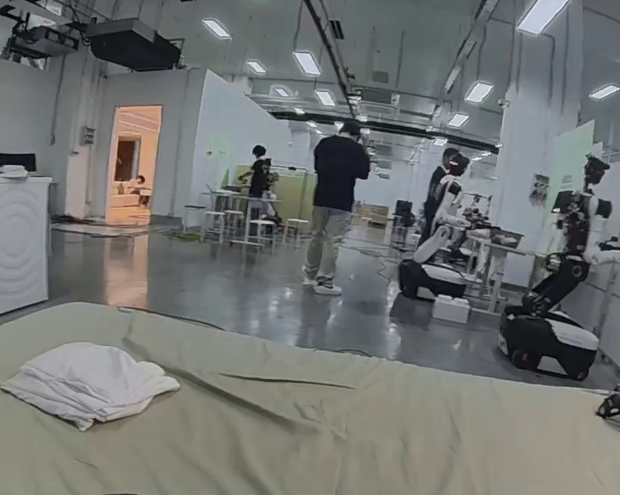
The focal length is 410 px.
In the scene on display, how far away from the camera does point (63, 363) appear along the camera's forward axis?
0.61 m

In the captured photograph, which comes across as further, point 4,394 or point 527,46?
point 527,46

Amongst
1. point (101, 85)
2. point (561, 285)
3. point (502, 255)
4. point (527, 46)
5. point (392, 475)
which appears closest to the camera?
point (392, 475)

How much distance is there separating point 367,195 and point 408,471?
642.4 cm

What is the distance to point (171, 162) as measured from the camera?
669.9 cm

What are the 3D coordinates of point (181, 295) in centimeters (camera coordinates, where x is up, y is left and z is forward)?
(-36.1, 102.5, 309.8)

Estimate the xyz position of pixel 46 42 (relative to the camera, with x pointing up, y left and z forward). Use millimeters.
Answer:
(3610, 4238, 5317)

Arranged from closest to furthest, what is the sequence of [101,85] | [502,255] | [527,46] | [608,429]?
[608,429], [502,255], [527,46], [101,85]

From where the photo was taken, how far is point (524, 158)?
17.370 feet

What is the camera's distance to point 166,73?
6594 mm

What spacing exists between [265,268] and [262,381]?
3.65 m

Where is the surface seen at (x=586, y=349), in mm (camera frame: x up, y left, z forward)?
(-588, -1808, 2184)

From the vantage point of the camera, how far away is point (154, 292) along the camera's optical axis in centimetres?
308.4

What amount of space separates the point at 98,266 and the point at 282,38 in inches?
207.73

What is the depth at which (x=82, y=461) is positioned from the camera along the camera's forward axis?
16.67 inches

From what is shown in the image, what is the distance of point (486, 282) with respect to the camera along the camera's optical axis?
12.873ft

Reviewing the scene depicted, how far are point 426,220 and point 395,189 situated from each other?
2646 millimetres

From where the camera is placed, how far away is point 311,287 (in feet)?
12.70

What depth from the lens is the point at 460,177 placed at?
3864mm

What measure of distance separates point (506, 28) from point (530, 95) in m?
1.23

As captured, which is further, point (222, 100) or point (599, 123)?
point (222, 100)

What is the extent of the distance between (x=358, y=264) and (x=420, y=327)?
2210 mm

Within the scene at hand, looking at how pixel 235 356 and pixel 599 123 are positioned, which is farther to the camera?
pixel 599 123
